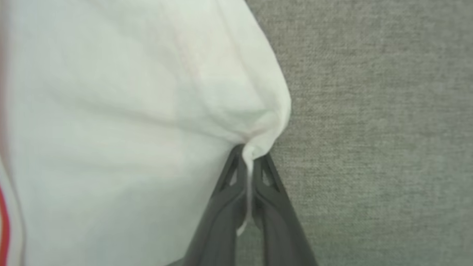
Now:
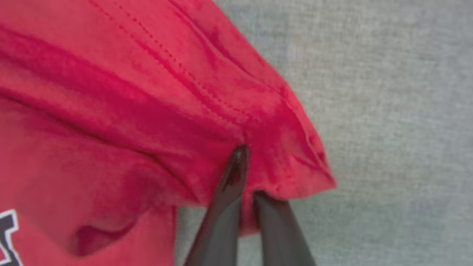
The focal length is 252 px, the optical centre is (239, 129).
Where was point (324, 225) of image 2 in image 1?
out of view
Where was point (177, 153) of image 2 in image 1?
out of view
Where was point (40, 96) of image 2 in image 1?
out of view
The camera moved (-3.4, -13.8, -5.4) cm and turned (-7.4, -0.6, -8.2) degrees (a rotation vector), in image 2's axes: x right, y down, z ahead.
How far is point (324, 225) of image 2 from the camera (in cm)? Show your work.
In image 1: out of view, so can't triangulate
Depth ≈ 11.9 cm
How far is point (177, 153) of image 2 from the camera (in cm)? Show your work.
In image 1: out of view, so can't triangulate
Depth ≈ 10.6 cm
